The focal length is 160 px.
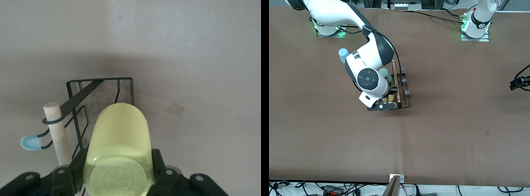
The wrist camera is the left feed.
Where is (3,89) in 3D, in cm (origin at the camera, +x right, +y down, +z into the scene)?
(-27.4, -1.9, 33.5)

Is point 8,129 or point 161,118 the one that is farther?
point 8,129

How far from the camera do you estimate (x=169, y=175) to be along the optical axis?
0.355 ft

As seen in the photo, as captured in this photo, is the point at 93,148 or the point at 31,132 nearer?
the point at 93,148

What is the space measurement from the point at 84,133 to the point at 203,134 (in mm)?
259

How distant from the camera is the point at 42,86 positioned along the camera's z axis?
0.325 m

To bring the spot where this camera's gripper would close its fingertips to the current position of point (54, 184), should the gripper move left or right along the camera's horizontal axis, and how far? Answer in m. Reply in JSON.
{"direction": "left", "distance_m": 0.038}

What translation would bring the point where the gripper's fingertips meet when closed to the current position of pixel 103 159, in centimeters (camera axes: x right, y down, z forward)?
(-1.1, -1.1, -3.8)

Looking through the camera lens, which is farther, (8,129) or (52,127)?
(8,129)

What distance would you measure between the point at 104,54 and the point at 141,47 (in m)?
0.070

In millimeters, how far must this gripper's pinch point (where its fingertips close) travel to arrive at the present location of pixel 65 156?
62

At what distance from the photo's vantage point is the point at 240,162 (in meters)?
0.346

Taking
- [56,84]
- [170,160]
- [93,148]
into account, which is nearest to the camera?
[93,148]

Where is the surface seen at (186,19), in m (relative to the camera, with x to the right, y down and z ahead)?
(0.092, -0.133, 0.264)

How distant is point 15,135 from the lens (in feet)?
1.221

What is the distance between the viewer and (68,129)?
1.164ft

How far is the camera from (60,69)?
1.020ft

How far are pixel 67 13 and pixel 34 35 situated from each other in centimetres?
7.9

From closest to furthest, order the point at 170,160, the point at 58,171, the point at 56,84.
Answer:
1. the point at 58,171
2. the point at 56,84
3. the point at 170,160

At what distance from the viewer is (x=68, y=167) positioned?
120mm

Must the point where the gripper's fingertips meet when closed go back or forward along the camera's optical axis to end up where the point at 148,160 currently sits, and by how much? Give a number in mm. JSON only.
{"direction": "back", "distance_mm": 33}

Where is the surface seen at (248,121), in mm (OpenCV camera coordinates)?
(235, 46, 313)

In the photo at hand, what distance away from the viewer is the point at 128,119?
0.178 meters

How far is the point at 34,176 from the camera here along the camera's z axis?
0.108 metres

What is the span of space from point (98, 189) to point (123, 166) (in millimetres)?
30

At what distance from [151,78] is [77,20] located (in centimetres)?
17.0

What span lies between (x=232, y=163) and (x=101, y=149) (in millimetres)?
349
